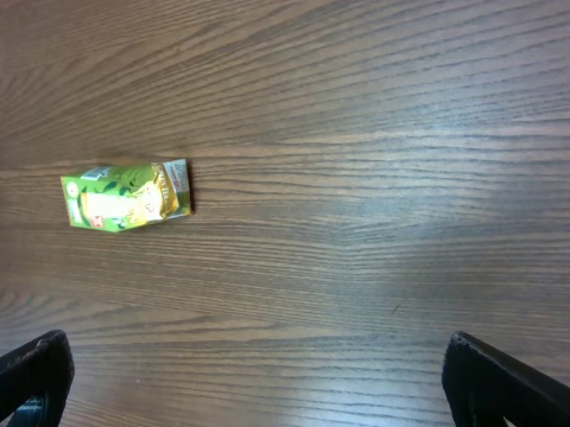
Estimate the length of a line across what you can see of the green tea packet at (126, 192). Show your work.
Physical span ≈ 6.3 cm
Endpoints: (124, 166), (129, 228)
Apparent span = √((129 − 124)² + (228 − 166)²) = 62 px
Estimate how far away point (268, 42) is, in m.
0.345
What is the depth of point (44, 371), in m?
0.084
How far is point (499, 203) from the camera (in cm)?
27.3
